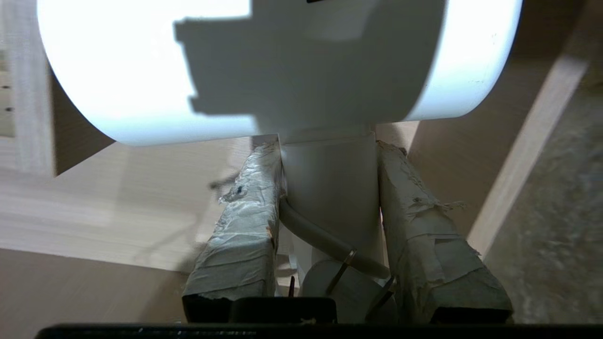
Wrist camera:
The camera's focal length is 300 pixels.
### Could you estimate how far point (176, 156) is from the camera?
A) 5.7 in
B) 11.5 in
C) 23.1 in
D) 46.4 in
B

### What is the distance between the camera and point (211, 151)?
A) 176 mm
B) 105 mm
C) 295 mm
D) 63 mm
C

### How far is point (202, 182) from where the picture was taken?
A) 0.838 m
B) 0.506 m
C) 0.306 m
C

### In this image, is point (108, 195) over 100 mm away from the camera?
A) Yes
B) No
A

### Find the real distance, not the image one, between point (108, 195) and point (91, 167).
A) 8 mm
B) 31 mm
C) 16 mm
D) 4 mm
B

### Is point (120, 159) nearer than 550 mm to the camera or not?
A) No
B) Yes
B

